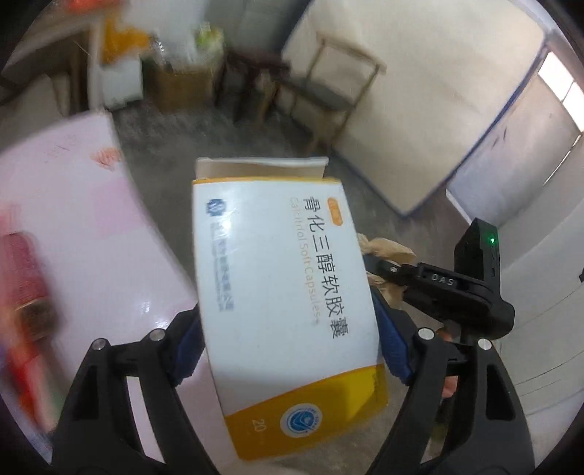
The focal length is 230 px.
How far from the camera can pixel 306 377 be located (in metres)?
0.07

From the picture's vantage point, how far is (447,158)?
3.298 feet

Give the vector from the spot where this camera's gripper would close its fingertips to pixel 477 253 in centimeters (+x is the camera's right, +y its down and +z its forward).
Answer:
(18.4, -1.5, 3.7)

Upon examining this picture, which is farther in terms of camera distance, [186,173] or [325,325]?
[186,173]

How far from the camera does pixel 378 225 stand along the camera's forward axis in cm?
117.3

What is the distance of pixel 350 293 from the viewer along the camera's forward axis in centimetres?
9.4

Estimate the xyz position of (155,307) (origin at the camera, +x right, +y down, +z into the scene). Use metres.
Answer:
(-0.128, 0.069, 0.172)

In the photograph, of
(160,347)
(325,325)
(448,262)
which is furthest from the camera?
(448,262)

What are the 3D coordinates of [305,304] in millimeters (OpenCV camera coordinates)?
(5, 28, 87)

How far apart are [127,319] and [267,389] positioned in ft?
0.54

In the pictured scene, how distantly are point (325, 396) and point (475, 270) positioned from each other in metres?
0.19

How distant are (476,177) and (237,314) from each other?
109.26 inches

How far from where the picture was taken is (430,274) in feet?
0.55

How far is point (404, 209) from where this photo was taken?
1304mm

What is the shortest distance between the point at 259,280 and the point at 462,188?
277.3 centimetres

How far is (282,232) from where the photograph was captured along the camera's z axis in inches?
3.75

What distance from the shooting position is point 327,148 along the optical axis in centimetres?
141.5

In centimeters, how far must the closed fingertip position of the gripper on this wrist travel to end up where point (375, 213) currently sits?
119.8

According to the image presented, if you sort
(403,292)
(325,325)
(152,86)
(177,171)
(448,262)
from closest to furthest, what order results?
(325,325), (403,292), (177,171), (152,86), (448,262)

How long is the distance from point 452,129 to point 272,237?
1.34 metres

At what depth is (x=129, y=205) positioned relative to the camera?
0.704ft

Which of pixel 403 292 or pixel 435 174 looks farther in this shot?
pixel 435 174

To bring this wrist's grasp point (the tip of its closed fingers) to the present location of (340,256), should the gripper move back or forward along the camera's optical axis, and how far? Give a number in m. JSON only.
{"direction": "back", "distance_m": 0.031}

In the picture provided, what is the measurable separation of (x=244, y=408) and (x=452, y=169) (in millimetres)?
1396

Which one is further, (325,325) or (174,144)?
(174,144)

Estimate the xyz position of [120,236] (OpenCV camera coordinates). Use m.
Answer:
(-0.186, 0.003, 0.190)

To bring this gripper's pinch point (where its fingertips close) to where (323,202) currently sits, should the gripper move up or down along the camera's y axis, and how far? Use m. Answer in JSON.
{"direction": "up", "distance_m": 0.050}
